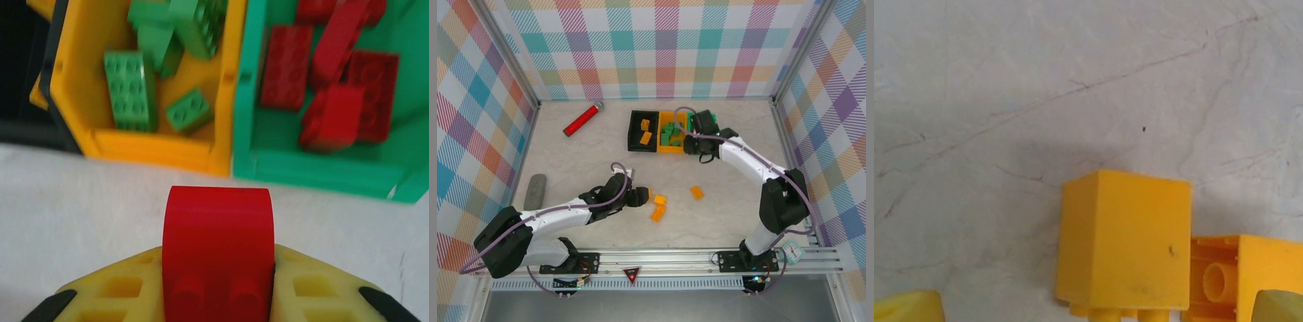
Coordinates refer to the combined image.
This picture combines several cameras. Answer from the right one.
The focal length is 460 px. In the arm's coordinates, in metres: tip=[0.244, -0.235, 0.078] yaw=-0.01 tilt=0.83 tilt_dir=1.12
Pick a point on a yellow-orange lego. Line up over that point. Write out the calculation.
Yellow-orange lego: pixel (1126, 243)
Where the gripper would land: (1017, 301)
Offset right in the image: about 0.022 m
Offset up in the image: about 0.017 m
Image right, in the arm's axes = (cos(yaw), sin(yaw)) = (cos(-0.01), sin(-0.01)) = (1.000, -0.010)
Image up, in the arm's axes = (-sin(yaw), cos(yaw)) = (0.010, 1.000)
Move = offset right * image right + offset up * image up = 0.022 * (1.000, -0.010) + 0.017 * (0.010, 1.000) = (0.022, 0.017) m
Target = tip + move = (0.244, -0.235) + (0.022, 0.017) = (0.266, -0.218) m
Distance to move = sqrt(0.022^2 + 0.017^2) = 0.028 m
Lined up before moving (within 0.02 m)? 0.028 >= 0.02, so no
